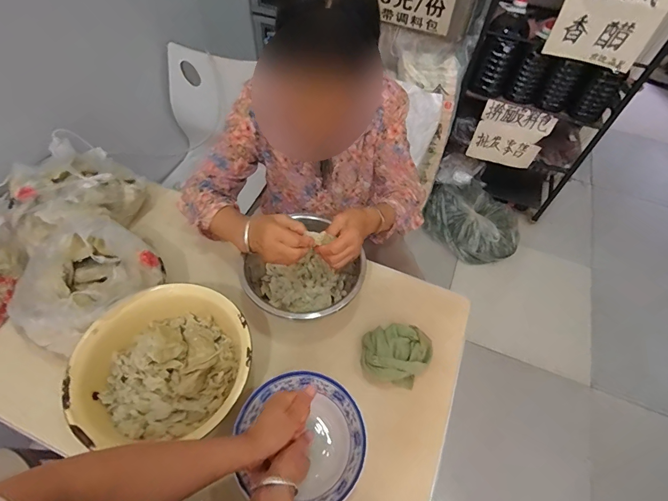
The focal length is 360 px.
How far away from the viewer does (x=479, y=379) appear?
5.096ft

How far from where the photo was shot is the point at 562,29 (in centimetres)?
118.8

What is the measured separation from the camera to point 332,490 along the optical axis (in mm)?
522

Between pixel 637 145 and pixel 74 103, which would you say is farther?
pixel 637 145

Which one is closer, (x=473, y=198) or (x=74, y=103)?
(x=74, y=103)

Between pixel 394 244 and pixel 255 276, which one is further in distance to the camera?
pixel 394 244

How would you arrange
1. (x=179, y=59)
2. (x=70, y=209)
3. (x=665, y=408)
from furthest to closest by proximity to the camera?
(x=665, y=408), (x=179, y=59), (x=70, y=209)

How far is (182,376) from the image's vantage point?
1.989ft

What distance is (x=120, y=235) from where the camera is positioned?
721 millimetres

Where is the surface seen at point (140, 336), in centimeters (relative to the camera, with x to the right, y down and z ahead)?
(-34.4, 15.2, 64.7)

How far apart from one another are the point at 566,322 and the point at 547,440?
47.2cm

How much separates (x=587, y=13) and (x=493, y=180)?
861 mm

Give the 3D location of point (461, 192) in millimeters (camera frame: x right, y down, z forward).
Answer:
(628, -283, 1780)

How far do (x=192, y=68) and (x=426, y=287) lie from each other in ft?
3.670

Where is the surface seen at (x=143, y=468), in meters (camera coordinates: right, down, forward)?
(-0.183, 0.209, 0.349)

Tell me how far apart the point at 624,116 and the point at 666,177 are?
1.475ft

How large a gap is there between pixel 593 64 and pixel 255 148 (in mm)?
1198

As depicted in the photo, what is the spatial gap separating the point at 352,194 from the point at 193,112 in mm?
901

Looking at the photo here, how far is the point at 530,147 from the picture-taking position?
1555 millimetres

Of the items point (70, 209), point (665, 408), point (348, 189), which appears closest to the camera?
point (70, 209)

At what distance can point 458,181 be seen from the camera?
6.143 ft

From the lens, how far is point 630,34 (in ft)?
3.686

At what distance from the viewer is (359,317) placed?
73.6 cm
